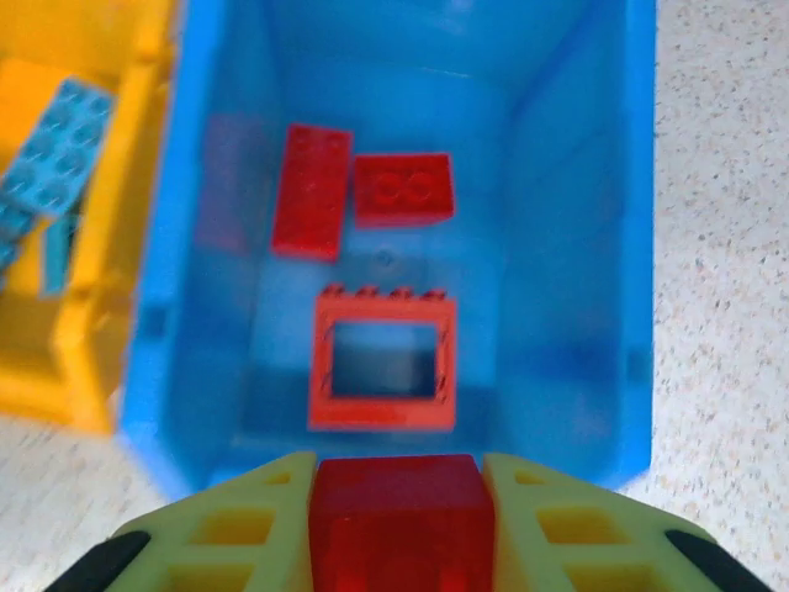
* **the blue brick near column 47, row 175 z-depth:** 0.22 m.
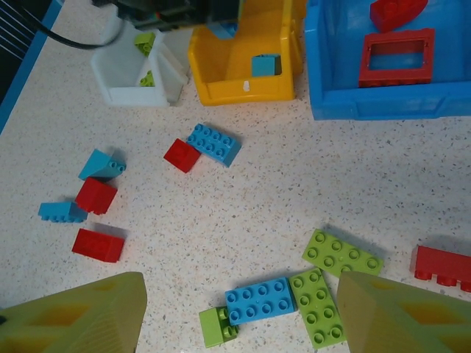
* **the blue container near column 438, row 99 z-depth:** 0.24 m.
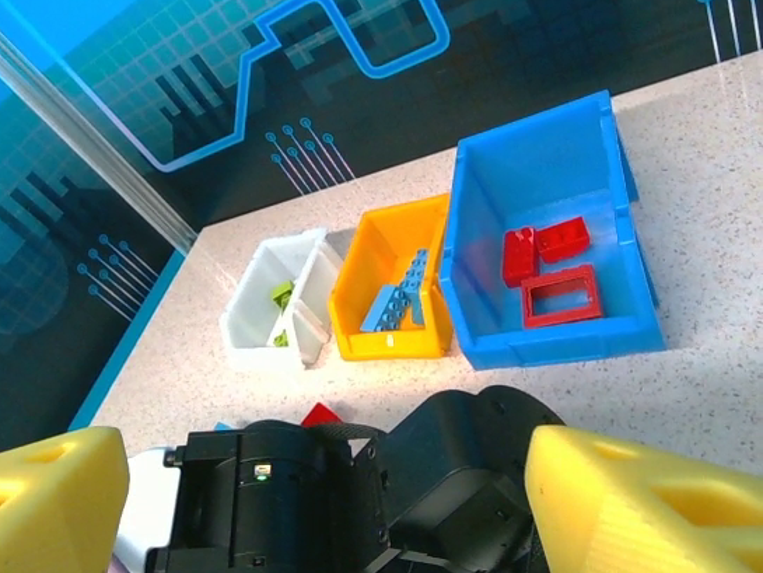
* **the blue bin near column 553, row 167 z-depth:** 0.58 m.
